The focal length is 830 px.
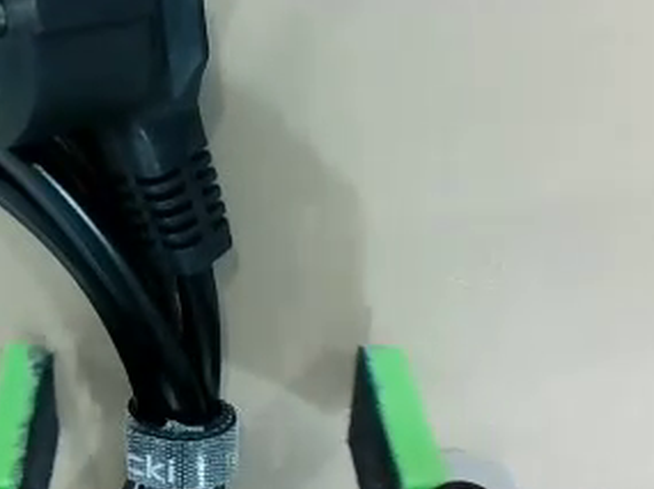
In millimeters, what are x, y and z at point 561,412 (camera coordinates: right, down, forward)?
(53, 38, 179)

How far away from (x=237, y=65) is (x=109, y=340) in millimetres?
56

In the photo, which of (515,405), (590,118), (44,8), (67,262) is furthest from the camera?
(515,405)

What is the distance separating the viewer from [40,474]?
0.413 ft

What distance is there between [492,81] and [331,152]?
0.032m

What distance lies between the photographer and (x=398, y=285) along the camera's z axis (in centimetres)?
15.8

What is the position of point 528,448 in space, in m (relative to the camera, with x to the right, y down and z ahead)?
(0.047, 0.046, 0.181)

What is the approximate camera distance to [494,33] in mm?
144

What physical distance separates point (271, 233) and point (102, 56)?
5.5 cm

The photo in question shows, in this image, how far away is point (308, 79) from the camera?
0.458 feet

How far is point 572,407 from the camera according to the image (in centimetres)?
17.9

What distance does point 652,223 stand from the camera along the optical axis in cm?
16.7

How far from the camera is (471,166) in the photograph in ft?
0.500

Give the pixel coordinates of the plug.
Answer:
[72, 3]

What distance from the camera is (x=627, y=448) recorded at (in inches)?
7.45

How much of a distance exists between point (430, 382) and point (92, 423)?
0.068 metres

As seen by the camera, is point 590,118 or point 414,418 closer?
point 414,418
